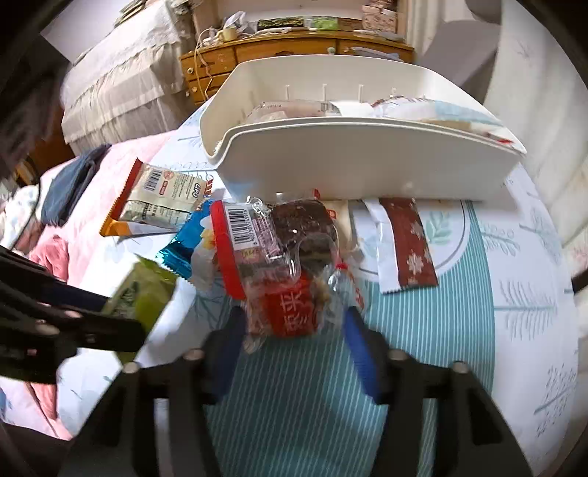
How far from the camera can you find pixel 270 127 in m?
0.123

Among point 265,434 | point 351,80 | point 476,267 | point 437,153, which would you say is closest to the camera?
point 265,434

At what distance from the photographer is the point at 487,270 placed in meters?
0.155

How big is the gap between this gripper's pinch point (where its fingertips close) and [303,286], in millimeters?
17

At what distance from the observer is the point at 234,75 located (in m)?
0.209

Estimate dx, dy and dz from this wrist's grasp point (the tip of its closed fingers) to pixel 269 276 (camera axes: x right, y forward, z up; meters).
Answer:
(-0.016, 0.002, 0.023)

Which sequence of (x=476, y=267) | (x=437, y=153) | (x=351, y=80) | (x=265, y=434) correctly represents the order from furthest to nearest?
(x=351, y=80)
(x=476, y=267)
(x=437, y=153)
(x=265, y=434)

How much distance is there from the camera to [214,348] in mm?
86

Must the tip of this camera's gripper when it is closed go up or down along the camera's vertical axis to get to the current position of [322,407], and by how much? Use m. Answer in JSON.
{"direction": "down", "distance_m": 0.064}

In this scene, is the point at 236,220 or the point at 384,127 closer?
the point at 384,127

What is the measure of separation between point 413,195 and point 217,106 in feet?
0.651

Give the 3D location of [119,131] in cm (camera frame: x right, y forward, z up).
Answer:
(-122.0, 104.3, 84.8)

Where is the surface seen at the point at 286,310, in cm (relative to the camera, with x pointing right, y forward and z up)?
(-0.5, 12.9, -3.4)

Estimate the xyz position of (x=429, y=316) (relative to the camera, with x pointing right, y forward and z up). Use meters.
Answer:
(0.102, 0.143, -0.049)

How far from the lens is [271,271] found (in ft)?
0.436

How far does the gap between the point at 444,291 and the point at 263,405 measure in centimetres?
16.1

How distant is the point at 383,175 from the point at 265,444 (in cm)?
21.7

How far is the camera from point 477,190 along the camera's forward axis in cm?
17.3

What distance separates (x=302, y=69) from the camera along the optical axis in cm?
25.9

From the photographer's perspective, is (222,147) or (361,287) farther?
(361,287)

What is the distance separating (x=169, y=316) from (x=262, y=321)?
8.8 centimetres

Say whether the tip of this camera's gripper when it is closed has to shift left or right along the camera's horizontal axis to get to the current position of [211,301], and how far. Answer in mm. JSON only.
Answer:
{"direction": "left", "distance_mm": 66}

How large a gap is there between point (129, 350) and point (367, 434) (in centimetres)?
15.5

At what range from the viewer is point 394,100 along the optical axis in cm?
16.3

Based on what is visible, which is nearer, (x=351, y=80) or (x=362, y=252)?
(x=362, y=252)

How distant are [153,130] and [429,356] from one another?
1634 millimetres

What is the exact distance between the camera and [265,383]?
0.131m
